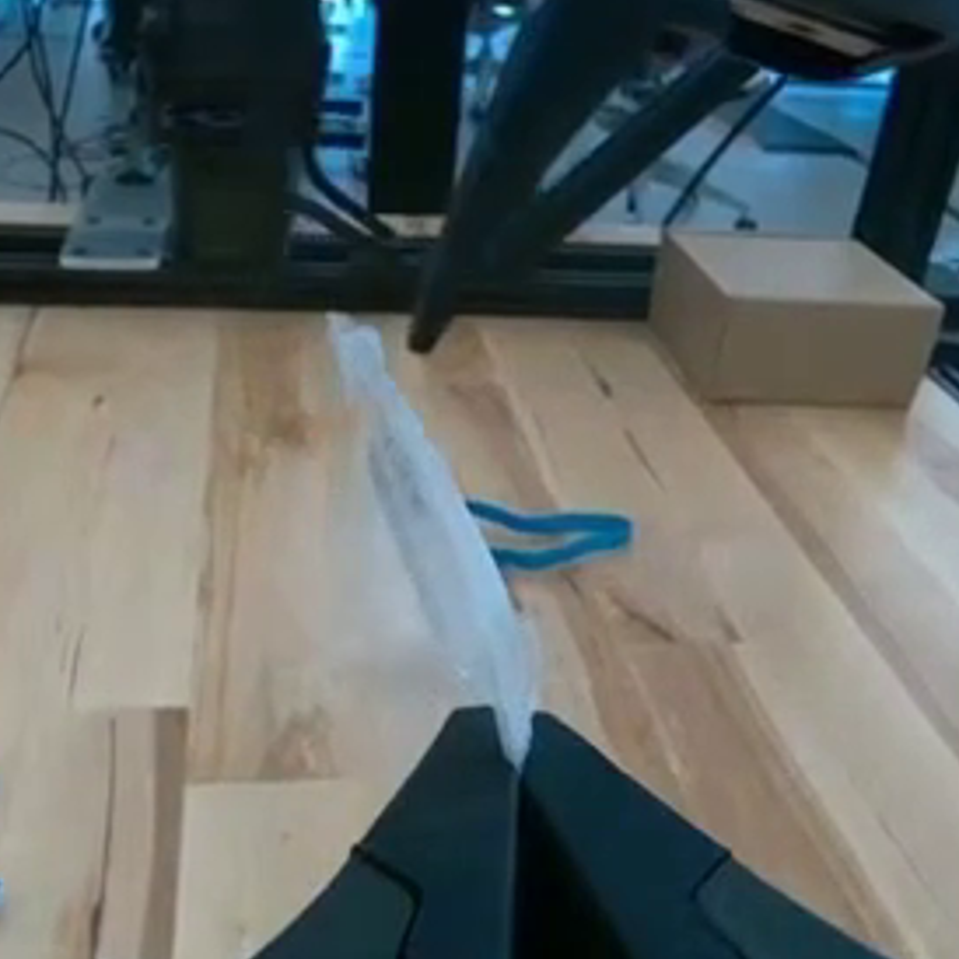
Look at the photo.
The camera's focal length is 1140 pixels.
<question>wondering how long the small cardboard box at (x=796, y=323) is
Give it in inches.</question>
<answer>~5.3 in</answer>
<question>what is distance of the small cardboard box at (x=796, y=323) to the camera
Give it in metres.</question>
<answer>~0.520 m</answer>
